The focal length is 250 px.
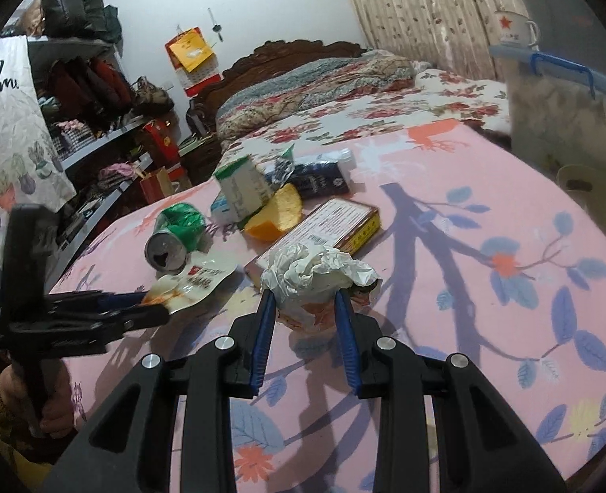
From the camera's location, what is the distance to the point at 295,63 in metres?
1.80

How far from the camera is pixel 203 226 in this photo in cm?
29.9

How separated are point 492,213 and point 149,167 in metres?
2.22

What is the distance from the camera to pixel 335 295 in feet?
0.39

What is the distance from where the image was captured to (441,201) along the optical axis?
0.23 meters

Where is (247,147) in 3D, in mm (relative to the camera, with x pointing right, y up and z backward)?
(-248, 437, -1004)

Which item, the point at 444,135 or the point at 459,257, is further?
the point at 444,135

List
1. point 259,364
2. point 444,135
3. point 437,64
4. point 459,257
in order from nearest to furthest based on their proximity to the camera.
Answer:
point 259,364 < point 459,257 < point 444,135 < point 437,64

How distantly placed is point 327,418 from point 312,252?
10.1 centimetres

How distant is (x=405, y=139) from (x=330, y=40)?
2213 millimetres

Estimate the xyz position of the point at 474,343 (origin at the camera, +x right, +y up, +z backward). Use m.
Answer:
(0.111, -0.063, -0.121)

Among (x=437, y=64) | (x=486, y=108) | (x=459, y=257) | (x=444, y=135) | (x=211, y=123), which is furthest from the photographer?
(x=211, y=123)

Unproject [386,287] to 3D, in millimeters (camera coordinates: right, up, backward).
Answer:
(64, -32, -179)

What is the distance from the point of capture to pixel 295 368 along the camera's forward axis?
15.2 centimetres

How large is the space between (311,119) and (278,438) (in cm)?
120.5

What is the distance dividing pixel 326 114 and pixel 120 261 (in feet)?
3.54

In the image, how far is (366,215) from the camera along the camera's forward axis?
213 mm

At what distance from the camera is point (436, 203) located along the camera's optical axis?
0.769 feet

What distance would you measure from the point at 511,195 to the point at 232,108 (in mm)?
1948

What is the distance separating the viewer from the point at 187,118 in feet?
6.32

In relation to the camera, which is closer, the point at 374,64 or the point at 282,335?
the point at 282,335

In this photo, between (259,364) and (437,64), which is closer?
(259,364)

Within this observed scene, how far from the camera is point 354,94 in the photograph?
1.24m
